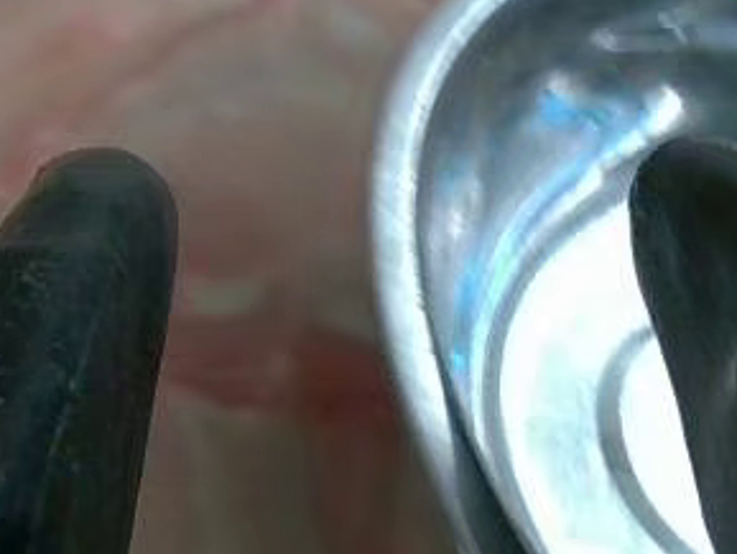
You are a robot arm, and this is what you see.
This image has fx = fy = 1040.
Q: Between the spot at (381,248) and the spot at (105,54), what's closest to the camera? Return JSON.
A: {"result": "spot at (381,248)"}
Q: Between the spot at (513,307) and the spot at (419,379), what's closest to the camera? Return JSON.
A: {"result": "spot at (419,379)"}
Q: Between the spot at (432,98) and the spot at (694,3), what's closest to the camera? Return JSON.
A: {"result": "spot at (432,98)"}
